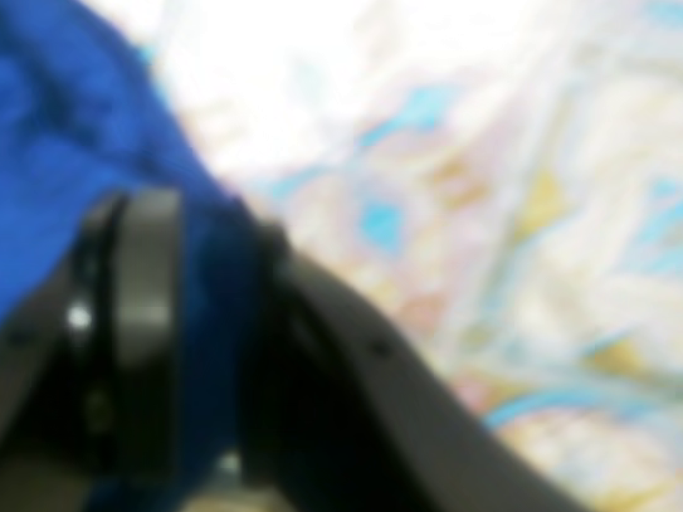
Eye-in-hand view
(1) Find the distance between point (x=650, y=433) and the camera. [cm] A rough figure will do.
Solution: The depth is 20 cm.
(2) How far away from the viewer does point (x=628, y=15) sit, in cm? A rough figure will do.
Solution: 19 cm or so.
(3) Report the point-to-point distance between point (x=650, y=433) and point (x=623, y=133). [cm] A rough figure will do.
Solution: Straight line: 8 cm.
(4) For this image, determine the depth of point (x=263, y=25). [cm] A rough figure will do.
Solution: Roughly 17 cm from the viewpoint.
(5) I'd like the distance from the camera to point (x=638, y=477). [cm] A rough figure will do.
Solution: Maybe 20 cm.
(6) How far is point (x=681, y=413) to point (x=628, y=15), in cm? A rough figure will do.
Solution: 10 cm or so.
(7) Find the distance between point (x=511, y=243) and point (x=263, y=25). [cm] A rough figure will do.
Solution: Looks like 8 cm.
(8) Find the distance between point (x=623, y=133) and the camera. [cm] A rough figure will do.
Solution: About 19 cm from the camera.
